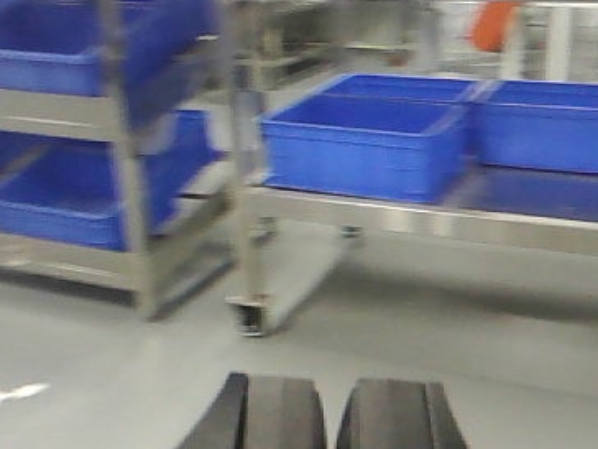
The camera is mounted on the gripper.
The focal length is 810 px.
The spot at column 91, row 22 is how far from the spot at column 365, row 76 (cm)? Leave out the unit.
78.1
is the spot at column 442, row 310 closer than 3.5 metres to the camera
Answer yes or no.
Yes
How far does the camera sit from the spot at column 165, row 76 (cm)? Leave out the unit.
209.5
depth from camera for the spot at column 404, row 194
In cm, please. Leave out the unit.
176.2
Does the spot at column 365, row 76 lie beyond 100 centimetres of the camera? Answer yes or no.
Yes
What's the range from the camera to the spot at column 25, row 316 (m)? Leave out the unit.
2.143
